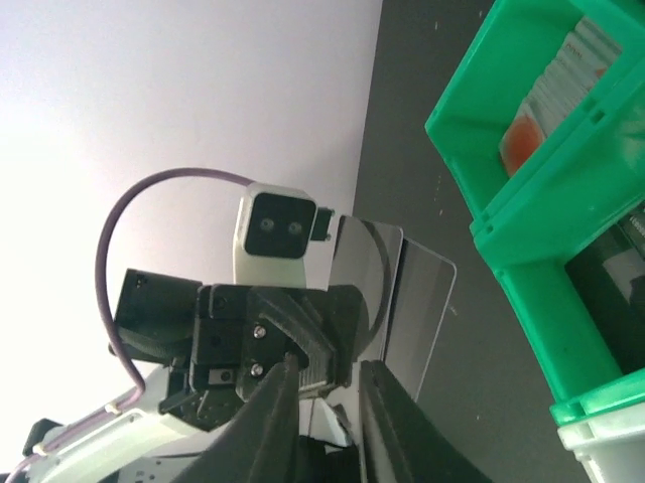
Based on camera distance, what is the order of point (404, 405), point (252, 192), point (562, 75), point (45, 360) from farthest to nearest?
point (45, 360) > point (562, 75) > point (252, 192) > point (404, 405)

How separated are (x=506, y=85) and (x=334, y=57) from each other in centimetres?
45.8

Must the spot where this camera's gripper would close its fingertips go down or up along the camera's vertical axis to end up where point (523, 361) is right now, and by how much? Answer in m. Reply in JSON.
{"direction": "down", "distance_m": 0.066}

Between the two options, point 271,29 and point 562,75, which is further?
point 271,29

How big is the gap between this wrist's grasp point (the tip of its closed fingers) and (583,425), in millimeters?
164

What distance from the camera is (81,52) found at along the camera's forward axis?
60.4cm

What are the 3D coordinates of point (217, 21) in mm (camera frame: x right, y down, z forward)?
(-165, -361, 636)

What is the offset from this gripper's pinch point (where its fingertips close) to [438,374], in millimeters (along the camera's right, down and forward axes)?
(132, 115, 346)

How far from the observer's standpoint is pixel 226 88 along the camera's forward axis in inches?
26.35

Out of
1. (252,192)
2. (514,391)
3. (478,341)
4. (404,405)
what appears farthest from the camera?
(478,341)

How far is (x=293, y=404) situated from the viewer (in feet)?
0.254

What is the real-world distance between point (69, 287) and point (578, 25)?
79.7cm

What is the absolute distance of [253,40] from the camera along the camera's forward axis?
658mm

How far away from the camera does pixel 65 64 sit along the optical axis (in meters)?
0.604

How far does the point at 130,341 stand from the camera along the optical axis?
11.55 inches

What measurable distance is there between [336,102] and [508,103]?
444 millimetres

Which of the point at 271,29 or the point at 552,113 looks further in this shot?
the point at 271,29

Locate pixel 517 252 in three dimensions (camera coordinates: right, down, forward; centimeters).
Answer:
(13.9, 0.6, 27.4)

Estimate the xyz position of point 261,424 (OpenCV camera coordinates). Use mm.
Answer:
(-9, 29, 63)

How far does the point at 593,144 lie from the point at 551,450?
0.762 ft

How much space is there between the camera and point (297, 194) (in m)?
0.249

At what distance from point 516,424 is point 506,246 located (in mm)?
169

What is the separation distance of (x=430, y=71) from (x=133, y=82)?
0.466 meters

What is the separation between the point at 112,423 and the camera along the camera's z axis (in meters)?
0.369

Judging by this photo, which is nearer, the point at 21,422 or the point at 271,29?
the point at 271,29

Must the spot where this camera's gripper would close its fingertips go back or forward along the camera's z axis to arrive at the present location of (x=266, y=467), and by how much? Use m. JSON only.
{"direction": "back", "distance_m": 0.042}

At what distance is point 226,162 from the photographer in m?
0.706
